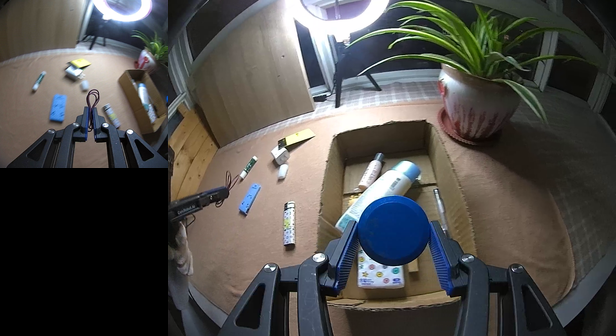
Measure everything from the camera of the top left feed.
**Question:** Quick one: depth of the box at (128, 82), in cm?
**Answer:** Somewhere near 26 cm.

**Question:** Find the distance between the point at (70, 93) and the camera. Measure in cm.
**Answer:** Close to 25 cm.

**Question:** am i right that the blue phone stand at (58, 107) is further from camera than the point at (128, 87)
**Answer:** No

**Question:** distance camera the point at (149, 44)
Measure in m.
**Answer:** Roughly 0.29 m from the viewpoint.

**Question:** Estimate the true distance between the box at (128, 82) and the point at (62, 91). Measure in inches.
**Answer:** It's about 9 in.

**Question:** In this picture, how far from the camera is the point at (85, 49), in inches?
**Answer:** I'd estimate 16 in.

